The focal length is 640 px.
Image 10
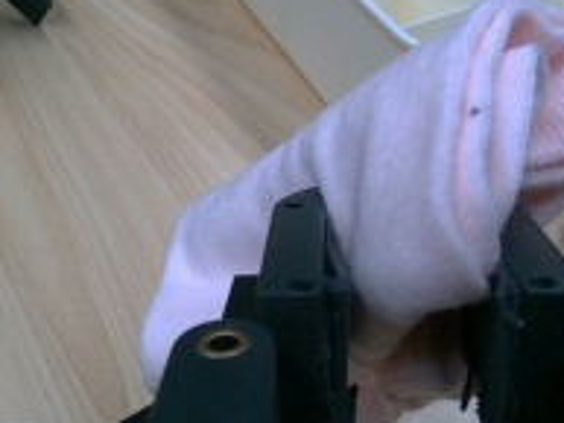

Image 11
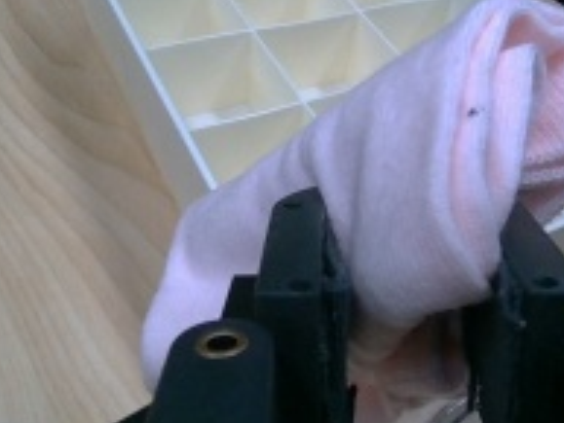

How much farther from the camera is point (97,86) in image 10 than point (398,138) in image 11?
218 mm.
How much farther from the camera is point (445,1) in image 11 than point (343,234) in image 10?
264 mm.
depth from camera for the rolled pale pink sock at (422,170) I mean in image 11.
Approx. 81 mm.
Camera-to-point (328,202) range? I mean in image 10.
Approx. 95 mm.
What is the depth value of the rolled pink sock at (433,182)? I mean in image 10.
Approx. 78 mm.
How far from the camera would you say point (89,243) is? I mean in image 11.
Approx. 290 mm.
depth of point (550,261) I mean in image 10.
Approx. 75 mm.
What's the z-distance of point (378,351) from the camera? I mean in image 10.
Approx. 91 mm.
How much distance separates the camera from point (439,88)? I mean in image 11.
Approx. 81 mm.
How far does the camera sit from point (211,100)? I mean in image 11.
Approx. 340 mm.
